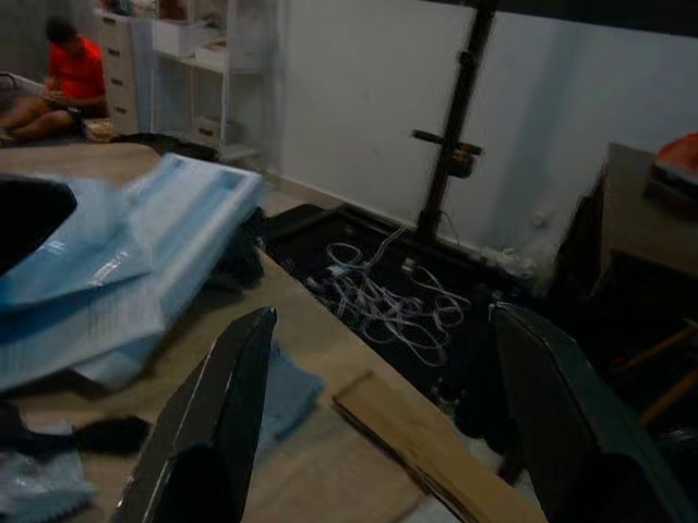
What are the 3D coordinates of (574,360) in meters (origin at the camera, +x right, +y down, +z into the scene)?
(0.041, 0.018, 0.080)

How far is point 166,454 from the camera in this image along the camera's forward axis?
6.5 centimetres

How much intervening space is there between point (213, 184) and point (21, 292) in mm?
141

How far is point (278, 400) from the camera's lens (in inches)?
10.22

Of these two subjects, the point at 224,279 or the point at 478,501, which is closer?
the point at 478,501

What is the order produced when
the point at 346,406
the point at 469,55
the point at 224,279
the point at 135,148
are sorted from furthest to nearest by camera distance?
the point at 469,55
the point at 135,148
the point at 224,279
the point at 346,406

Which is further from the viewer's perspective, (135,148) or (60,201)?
(135,148)

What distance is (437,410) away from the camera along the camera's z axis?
283mm

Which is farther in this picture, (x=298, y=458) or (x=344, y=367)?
(x=344, y=367)

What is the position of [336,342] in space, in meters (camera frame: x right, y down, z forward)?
(-0.008, 0.063, 0.329)

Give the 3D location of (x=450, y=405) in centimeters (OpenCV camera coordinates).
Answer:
(25.8, 37.3, 111.9)

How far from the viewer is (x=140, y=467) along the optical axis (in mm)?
63

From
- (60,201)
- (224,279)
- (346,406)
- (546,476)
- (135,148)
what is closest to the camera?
(546,476)

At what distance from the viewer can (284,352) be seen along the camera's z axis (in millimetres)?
283

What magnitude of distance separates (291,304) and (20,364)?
0.179 metres

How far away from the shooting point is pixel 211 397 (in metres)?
0.074

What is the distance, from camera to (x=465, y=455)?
256 mm

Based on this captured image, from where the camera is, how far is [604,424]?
2.66 inches

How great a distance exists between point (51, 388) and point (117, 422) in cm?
5.3

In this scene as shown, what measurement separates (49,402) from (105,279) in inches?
2.95

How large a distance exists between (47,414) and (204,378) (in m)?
0.230

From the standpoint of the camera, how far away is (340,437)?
0.848 feet

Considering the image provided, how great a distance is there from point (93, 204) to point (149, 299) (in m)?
0.087
